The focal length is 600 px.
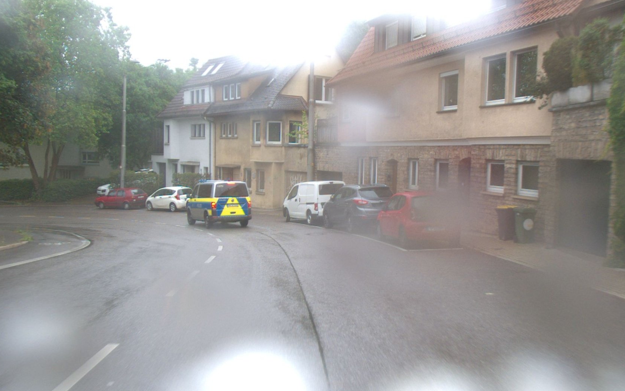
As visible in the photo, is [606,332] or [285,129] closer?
[606,332]

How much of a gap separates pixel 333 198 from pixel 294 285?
44.5 feet

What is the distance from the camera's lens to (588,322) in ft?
23.6

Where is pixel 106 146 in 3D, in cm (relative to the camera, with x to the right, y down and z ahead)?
(-1889, -429, 5536)

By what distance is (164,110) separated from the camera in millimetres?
49567

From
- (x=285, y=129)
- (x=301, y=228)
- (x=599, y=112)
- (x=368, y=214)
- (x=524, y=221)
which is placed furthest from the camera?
(x=285, y=129)

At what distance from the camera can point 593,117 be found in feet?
42.6

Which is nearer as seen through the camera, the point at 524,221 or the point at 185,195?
the point at 524,221

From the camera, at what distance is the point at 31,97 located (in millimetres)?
25230

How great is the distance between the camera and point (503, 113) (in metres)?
17.8

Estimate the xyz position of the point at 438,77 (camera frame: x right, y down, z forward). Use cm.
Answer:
(465, -417, 2230)

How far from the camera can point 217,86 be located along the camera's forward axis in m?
42.6

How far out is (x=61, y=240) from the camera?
21.4 meters

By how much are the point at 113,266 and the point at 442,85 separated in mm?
14236

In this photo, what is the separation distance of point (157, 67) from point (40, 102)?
29.9m

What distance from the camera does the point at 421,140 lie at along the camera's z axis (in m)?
23.8

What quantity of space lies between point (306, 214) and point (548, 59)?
14.6 m

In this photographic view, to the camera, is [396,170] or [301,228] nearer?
[301,228]

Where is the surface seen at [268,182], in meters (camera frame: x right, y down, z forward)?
(-2.69, -0.74, 37.13)

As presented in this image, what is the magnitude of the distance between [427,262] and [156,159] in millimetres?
42552

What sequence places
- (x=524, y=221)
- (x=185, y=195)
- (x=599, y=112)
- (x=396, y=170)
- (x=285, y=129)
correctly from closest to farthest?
(x=599, y=112), (x=524, y=221), (x=396, y=170), (x=285, y=129), (x=185, y=195)

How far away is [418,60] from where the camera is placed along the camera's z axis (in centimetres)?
2253

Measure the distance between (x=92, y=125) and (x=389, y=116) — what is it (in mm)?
29135
